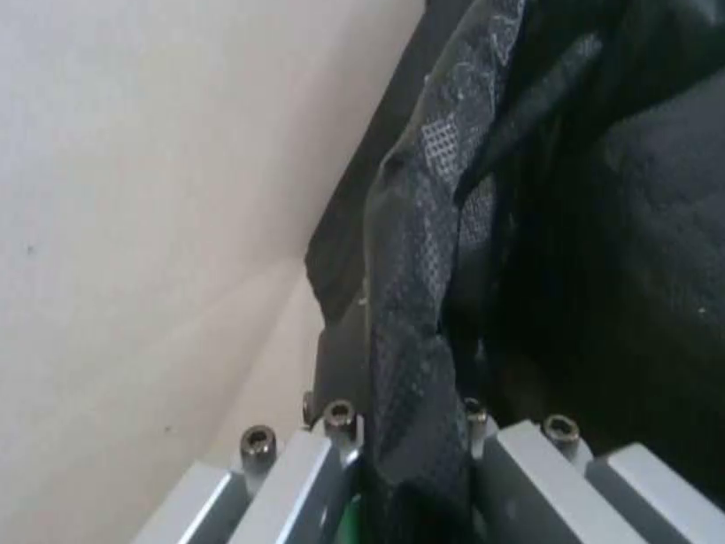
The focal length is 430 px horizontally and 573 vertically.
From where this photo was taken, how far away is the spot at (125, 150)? The spot at (125, 150) lies at roughly 0.309 m from the camera.
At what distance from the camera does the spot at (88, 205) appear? Judging by eye, the spot at (88, 205) is 0.312 m from the camera.
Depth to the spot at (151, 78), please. Looking through the camera, the spot at (151, 78) is about 0.300 m away.
